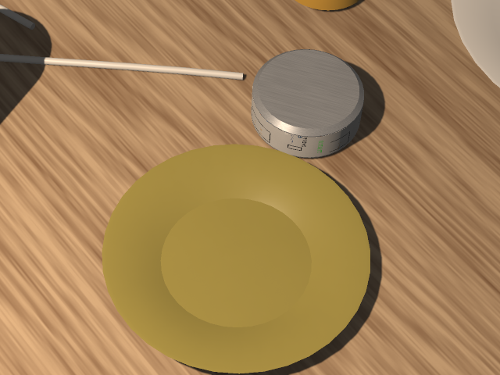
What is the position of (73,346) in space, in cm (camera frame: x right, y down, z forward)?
(-12.0, 10.8, 83.9)

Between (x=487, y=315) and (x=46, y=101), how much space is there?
0.37 metres

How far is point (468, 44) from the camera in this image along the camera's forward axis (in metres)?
0.98

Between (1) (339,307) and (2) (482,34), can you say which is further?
(2) (482,34)

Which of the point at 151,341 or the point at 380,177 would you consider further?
the point at 380,177

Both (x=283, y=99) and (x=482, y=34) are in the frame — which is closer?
(x=283, y=99)

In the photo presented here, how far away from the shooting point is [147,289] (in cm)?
85.5

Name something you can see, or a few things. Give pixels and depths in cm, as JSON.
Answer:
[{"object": "plate", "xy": [236, 258], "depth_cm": 87.8}]

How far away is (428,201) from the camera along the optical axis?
3.010 feet

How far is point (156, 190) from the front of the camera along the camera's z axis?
89.9 cm

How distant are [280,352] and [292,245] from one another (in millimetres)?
92

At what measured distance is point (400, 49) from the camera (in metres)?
1.00

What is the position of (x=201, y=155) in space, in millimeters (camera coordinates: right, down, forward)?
(-36, -24, 916)

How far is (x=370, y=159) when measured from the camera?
0.94m

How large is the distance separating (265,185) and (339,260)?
0.273 feet

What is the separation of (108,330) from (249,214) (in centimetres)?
13.6

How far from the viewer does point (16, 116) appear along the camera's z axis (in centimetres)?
95.0

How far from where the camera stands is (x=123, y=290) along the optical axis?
33.42 inches
